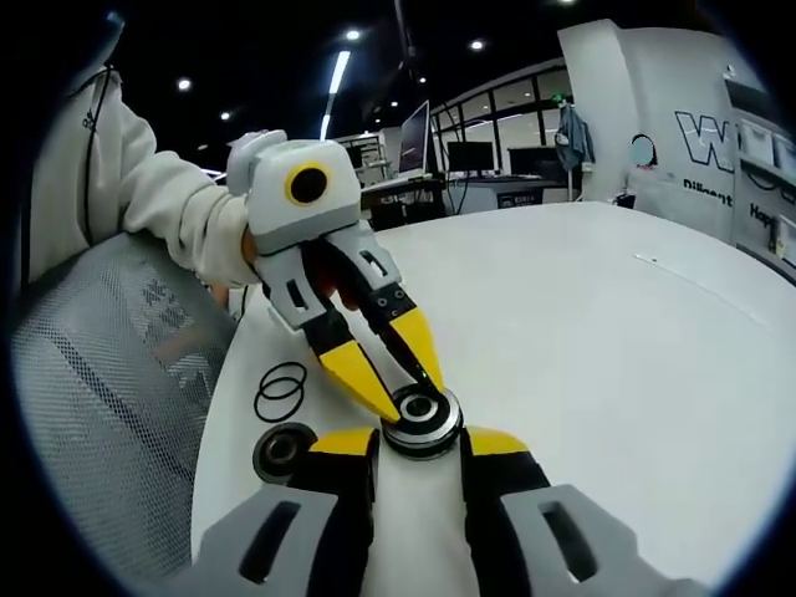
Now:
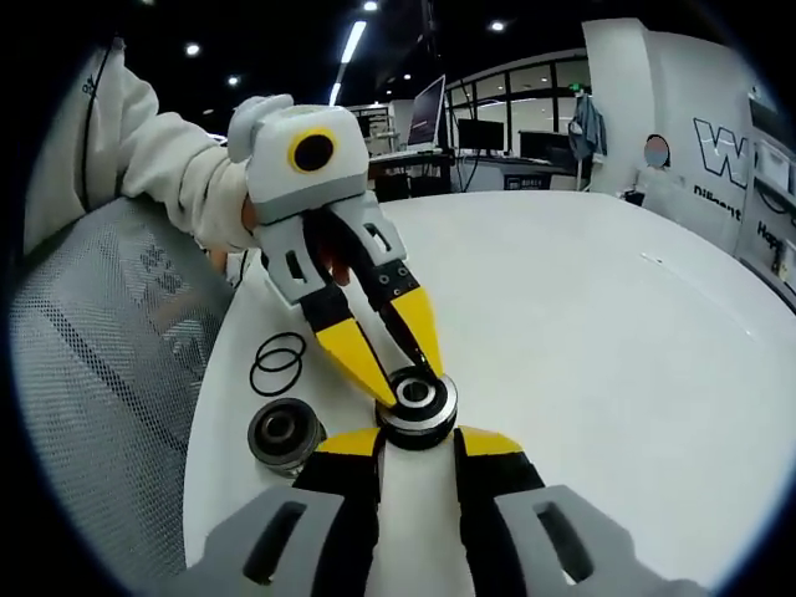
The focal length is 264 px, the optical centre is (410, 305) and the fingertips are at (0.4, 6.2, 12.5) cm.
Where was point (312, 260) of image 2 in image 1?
[312, 288]
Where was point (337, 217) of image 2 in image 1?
[334, 246]
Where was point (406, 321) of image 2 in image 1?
[405, 340]
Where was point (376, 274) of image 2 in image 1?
[374, 298]
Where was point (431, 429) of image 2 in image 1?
[435, 442]
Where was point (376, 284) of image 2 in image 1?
[374, 307]
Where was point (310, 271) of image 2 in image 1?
[310, 299]
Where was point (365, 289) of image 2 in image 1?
[364, 313]
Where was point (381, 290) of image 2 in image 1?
[379, 312]
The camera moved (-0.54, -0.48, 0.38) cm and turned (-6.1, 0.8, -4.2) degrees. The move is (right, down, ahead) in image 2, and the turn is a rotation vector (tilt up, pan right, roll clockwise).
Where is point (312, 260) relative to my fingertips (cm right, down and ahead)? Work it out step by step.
In image 1: (312, 288)
Lens distortion: small
With the camera's turn undone = (312, 288) rotated by (6.1, -0.8, 4.2) degrees = (309, 252)
Shift in y = 252 - 260 = -8 px, too small to triangulate
Estimated depth ≈ 13.7 cm
Right of the camera ≈ -5.4 cm
Down from the camera ≈ -2.5 cm
Offset = (right, down, depth) - fingertips = (-5.4, -2.5, 13.7) - (0.4, 6.2, 12.5) = (-5.8, -8.7, 1.2) cm
Would closing now pinch that exact spot? no
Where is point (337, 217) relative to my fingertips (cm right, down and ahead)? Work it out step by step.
In image 1: (334, 246)
Lens distortion: small
With the camera's turn undone = (334, 246) rotated by (6.1, -0.8, 4.2) degrees = (333, 210)
Shift in y = 210 - 217 = -7 px, too small to triangulate
Estimated depth ≈ 14.6 cm
Right of the camera ≈ -4.3 cm
Down from the camera ≈ -5.2 cm
Offset = (right, down, depth) - fingertips = (-4.3, -5.2, 14.6) - (0.4, 6.2, 12.5) = (-4.7, -11.4, 2.1) cm
Would closing now pinch that exact spot? no
